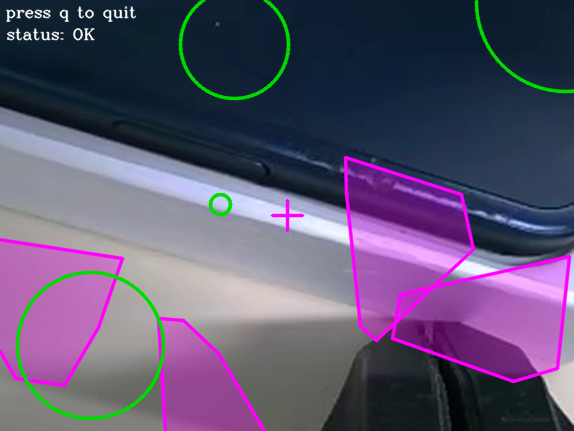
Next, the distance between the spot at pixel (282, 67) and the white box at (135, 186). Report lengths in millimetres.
22 millimeters
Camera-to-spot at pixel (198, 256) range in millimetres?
94 millimeters
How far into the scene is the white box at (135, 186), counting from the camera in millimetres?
82 millimeters
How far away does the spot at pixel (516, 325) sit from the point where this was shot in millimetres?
92 millimeters
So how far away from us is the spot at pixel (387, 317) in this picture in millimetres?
99 millimeters
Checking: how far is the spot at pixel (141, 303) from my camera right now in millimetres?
93 millimeters
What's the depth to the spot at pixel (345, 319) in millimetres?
98 millimeters
